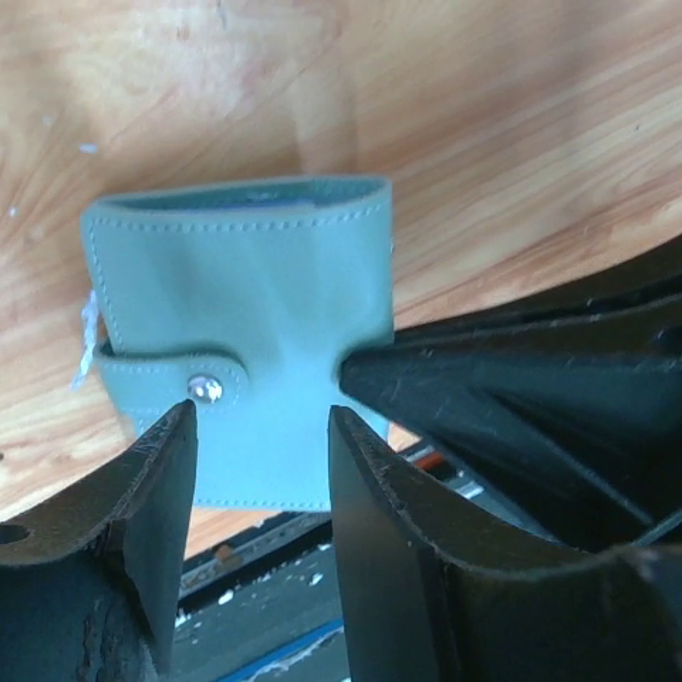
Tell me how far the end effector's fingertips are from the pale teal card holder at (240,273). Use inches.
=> The pale teal card holder at (240,273) is located 1.4 in from the end effector's fingertips.
